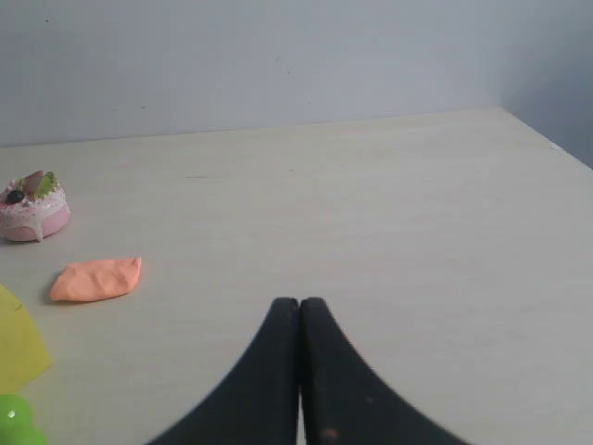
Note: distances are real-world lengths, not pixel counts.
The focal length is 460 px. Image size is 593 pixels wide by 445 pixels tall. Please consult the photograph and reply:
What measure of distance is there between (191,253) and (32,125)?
37.8 centimetres

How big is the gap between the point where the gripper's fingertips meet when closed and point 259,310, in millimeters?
258

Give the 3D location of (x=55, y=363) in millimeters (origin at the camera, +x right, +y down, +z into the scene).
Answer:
(-174, 115, 334)

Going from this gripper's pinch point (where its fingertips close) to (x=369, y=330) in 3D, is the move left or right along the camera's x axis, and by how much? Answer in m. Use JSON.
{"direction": "right", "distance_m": 0.055}

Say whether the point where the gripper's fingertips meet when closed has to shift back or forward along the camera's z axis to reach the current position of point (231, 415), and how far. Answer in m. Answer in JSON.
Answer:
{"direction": "back", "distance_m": 0.053}

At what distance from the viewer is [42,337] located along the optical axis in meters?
0.35

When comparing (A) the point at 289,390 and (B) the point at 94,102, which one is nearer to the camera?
(A) the point at 289,390

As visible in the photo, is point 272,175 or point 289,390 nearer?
point 289,390

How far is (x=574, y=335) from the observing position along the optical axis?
0.34m

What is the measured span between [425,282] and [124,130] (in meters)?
0.49

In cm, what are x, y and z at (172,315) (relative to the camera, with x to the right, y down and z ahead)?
(-9.8, 9.0, 36.9)

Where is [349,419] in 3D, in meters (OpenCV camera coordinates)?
(0.008, 0.030, 0.065)

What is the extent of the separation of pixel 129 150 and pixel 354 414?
0.63m

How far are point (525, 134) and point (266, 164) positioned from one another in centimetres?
36.2

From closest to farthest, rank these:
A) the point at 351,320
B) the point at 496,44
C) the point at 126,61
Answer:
the point at 351,320, the point at 126,61, the point at 496,44

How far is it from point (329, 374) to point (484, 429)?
25.5 centimetres

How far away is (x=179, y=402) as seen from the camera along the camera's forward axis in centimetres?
30.4

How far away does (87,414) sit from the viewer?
299 mm

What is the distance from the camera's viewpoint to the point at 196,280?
1.325ft

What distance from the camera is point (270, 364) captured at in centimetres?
8.3

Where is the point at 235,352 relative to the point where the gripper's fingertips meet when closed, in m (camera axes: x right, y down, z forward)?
(-0.045, 0.075, 0.216)

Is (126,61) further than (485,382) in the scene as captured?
Yes

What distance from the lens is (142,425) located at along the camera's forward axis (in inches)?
11.48

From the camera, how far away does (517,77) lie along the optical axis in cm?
70.1

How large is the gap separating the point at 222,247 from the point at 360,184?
18.8 centimetres

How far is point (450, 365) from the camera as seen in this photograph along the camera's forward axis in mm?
321

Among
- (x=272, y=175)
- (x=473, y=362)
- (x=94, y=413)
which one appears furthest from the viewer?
(x=272, y=175)
